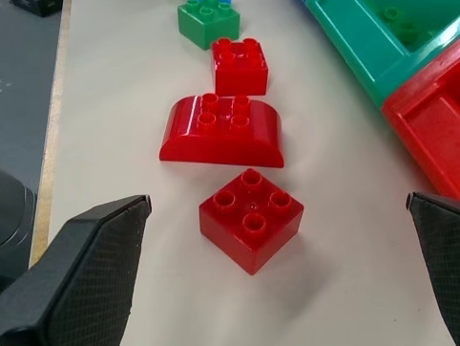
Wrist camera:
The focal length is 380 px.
(1) please estimate depth for the long red block at x=251, y=218
1) 14.9 cm
2) 7.3 cm
3) 30.2 cm
4) 3.6 cm
Solution: 1
(2) please estimate depth for the green block at x=206, y=20
1) 25.7 cm
2) 56.0 cm
Solution: 1
(3) Not the length, the width: how wide is the long red block at x=251, y=218?
1) 13.5 cm
2) 3.5 cm
3) 1.8 cm
4) 6.8 cm
Solution: 2
